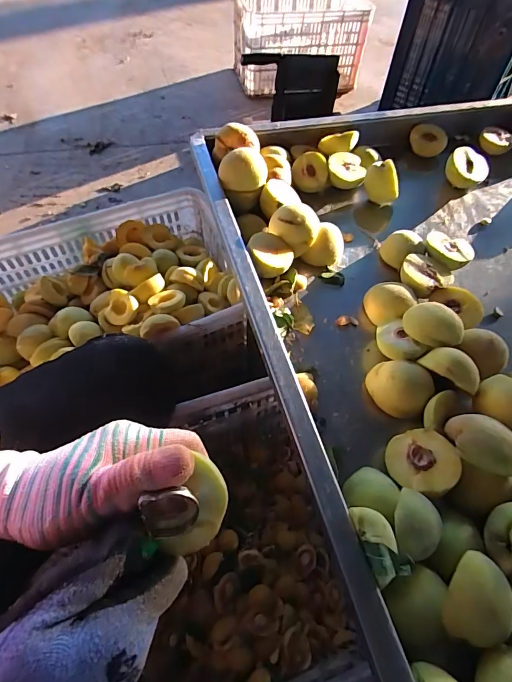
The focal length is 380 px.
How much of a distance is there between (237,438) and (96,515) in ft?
1.499

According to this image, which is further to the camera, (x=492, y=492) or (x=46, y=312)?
(x=46, y=312)

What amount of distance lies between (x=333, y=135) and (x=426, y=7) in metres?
0.716

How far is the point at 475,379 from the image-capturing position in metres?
0.379

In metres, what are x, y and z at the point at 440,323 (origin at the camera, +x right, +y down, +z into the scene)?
(0.198, -0.018, 0.411)

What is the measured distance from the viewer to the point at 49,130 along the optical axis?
1.409 meters

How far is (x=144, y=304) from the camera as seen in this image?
686 millimetres

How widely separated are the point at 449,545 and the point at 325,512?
0.372 feet

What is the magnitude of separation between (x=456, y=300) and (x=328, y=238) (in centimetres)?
17.9

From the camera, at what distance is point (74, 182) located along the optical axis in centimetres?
125.6

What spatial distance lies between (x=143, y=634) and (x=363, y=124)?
0.761 meters

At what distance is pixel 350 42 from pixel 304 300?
1.559 m

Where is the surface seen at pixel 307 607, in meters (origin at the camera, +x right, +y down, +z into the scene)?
(0.070, 0.364, 0.522)

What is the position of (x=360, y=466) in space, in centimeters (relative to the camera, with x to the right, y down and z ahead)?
(10.2, 12.3, 37.4)

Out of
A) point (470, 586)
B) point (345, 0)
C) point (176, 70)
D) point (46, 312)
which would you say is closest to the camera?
point (470, 586)

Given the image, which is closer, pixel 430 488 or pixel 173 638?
pixel 430 488

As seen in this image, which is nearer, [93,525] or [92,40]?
[93,525]

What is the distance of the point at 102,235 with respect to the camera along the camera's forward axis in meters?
0.803

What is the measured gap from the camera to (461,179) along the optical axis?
61.2cm

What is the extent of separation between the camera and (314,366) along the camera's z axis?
1.418ft

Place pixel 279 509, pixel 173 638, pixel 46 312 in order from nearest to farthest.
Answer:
pixel 173 638, pixel 279 509, pixel 46 312

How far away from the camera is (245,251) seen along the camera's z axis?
0.461 metres

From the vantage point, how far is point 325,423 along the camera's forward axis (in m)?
0.397
